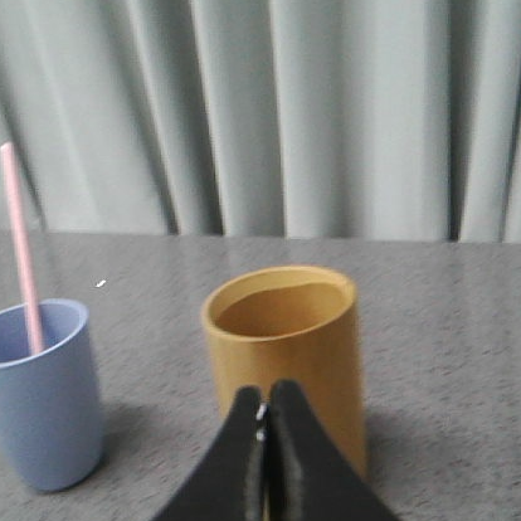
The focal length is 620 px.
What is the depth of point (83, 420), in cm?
38.7
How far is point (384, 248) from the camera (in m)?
0.67
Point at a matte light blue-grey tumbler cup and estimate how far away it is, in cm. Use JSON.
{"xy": [37, 400], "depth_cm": 35.9}
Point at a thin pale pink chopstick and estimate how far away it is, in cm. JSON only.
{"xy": [6, 150], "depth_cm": 40.8}
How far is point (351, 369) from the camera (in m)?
0.31
